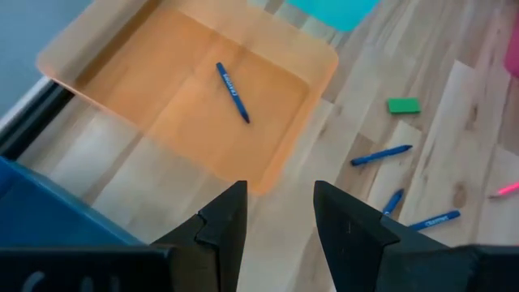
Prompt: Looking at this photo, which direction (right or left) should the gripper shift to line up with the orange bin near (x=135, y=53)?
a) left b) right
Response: a

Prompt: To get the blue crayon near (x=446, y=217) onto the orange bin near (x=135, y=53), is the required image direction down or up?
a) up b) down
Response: a

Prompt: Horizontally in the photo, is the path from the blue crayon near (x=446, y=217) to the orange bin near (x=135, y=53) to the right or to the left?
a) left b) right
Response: a

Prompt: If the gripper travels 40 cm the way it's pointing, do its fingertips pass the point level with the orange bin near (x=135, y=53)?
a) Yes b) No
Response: a

